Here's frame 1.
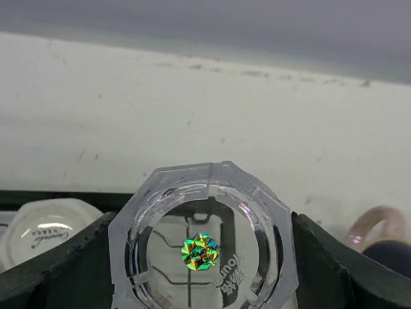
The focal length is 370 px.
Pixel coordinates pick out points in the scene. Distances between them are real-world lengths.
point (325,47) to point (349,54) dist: 1.4 inches.
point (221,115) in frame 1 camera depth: 17.7 inches.
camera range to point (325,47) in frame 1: 19.6 inches.
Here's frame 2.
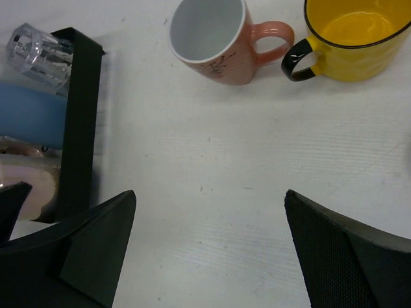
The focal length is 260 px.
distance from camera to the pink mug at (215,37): 10.4 inches.
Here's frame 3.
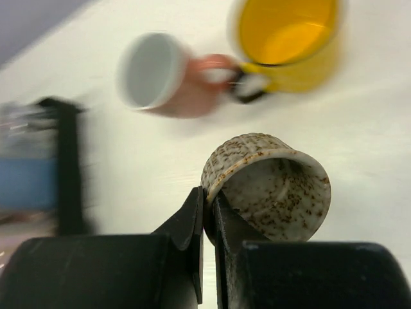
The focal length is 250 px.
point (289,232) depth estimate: 6.1 inches.
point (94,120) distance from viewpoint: 19.5 inches.
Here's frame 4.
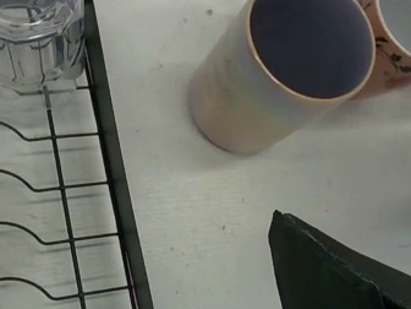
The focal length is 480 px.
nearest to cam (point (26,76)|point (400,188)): Point (26,76).
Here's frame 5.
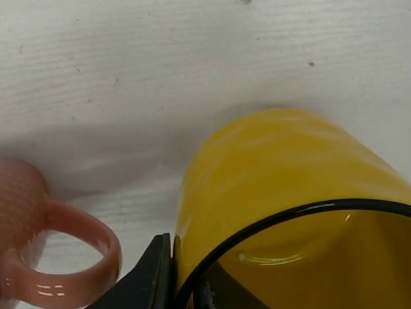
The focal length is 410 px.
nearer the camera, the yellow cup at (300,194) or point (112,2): The yellow cup at (300,194).
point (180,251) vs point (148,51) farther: Point (148,51).
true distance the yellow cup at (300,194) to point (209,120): 3.9 inches.
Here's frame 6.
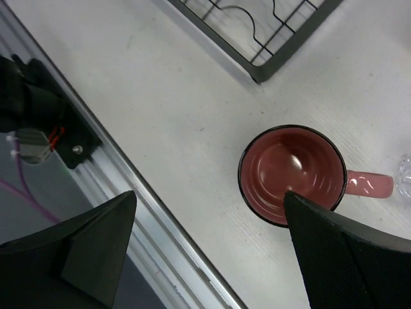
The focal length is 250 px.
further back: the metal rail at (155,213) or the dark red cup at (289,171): The metal rail.
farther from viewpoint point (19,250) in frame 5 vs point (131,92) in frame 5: Point (131,92) in frame 5.
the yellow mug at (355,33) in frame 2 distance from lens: 10.5 inches.
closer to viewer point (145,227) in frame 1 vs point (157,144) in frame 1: Point (145,227) in frame 1.
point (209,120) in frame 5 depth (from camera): 7.7 inches.
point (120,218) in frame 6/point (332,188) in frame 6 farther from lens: Point (332,188) in frame 6.
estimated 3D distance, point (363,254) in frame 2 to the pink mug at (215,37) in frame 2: 9.8 inches.
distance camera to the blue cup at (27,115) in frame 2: 13.2 inches.
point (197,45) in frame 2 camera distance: 10.9 inches.
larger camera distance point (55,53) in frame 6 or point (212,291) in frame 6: Point (55,53) in frame 6.
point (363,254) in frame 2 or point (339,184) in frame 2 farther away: Point (339,184) in frame 2.
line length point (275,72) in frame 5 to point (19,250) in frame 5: 5.2 inches.
